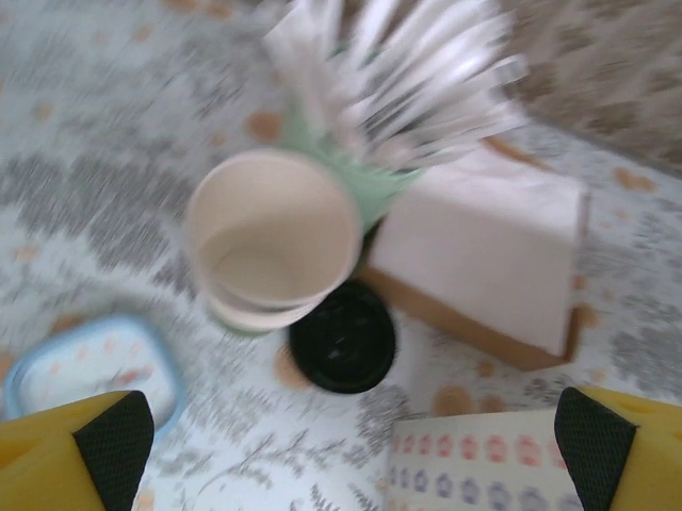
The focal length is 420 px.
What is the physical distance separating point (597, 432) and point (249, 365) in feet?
0.948

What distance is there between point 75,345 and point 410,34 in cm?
29.9

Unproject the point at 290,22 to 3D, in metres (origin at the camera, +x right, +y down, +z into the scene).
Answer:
(-0.025, -0.108, 0.191)

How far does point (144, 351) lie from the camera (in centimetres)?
28.8

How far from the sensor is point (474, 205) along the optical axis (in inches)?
16.35

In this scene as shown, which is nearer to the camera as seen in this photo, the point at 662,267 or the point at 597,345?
the point at 597,345

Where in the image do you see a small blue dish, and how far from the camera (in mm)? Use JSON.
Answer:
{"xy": [96, 367], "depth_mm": 272}

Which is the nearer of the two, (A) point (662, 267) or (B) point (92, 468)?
(B) point (92, 468)

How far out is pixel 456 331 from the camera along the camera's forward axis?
15.15 inches

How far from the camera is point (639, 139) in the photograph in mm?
617

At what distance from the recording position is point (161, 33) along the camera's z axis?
1.402ft

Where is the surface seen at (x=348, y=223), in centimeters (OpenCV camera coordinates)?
(0.2, -1.8, 23.0)

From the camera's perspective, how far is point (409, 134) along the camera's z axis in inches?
11.30

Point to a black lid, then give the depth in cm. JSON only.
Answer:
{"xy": [343, 338], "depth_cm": 35.0}

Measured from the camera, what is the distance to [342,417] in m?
0.342

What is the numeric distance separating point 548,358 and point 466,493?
0.628ft

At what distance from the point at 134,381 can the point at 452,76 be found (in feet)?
0.948

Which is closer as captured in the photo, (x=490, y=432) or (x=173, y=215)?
(x=490, y=432)

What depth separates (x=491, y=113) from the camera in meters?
0.232
